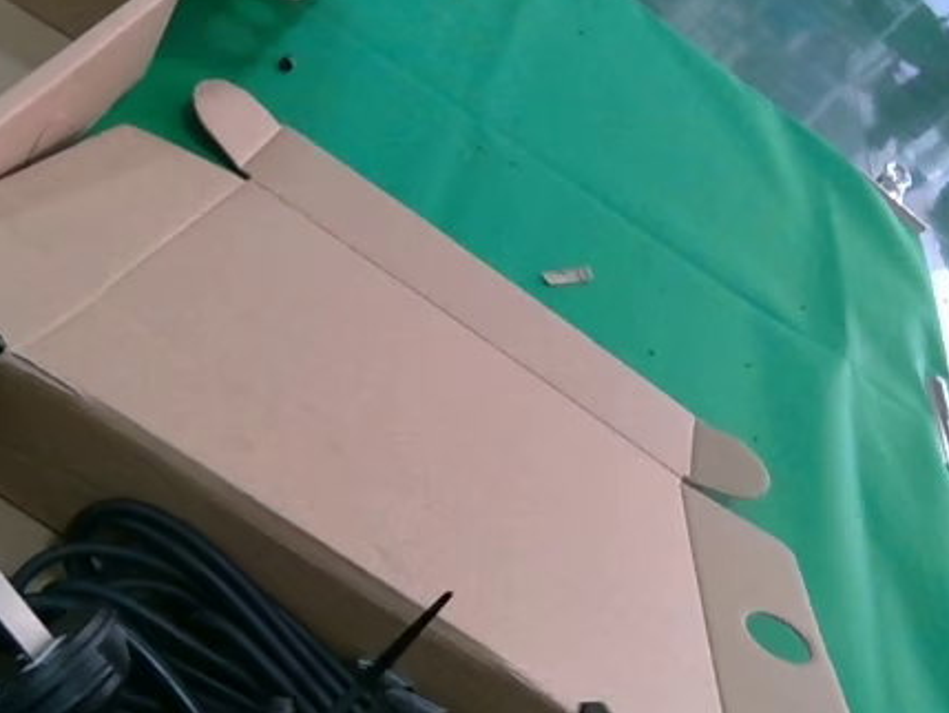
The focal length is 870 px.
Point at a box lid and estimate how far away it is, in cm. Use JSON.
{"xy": [284, 326], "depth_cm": 29.3}
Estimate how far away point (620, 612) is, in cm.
27.8
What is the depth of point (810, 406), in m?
0.486
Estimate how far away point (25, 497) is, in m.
0.236
